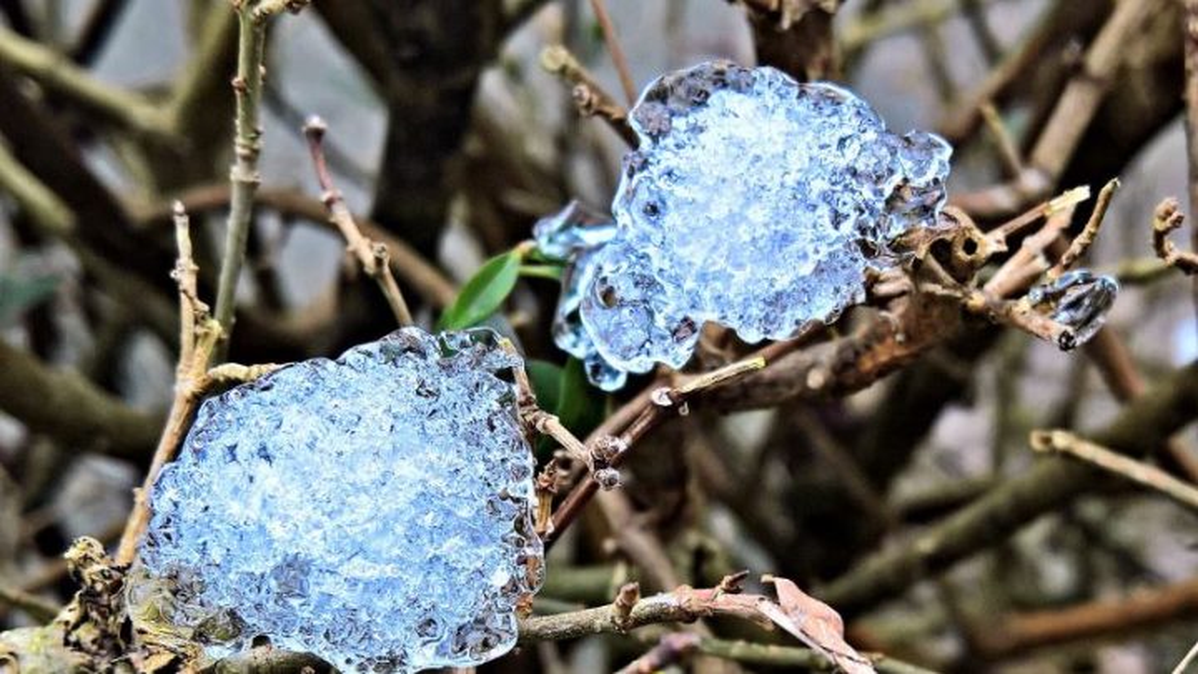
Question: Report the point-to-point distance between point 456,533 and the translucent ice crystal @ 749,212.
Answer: about 65 mm

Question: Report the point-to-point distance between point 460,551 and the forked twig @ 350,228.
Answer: about 80 mm

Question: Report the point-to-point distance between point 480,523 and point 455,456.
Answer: about 10 mm

